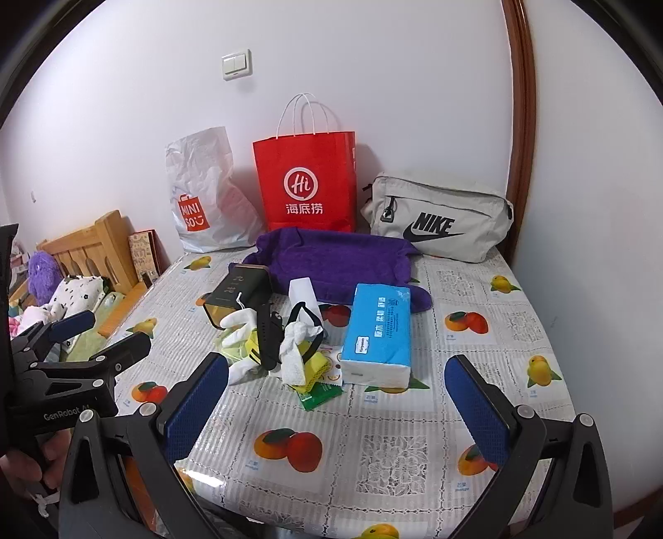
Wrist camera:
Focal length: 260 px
- Tap the blue tissue pack on its left side, camera view. Does the blue tissue pack end up farther or closer, relative to the white glove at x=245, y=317?
= farther
- Working right-to-left across the frame, which of the white glove and the blue tissue pack gets handled last, the white glove or the blue tissue pack?
= the white glove
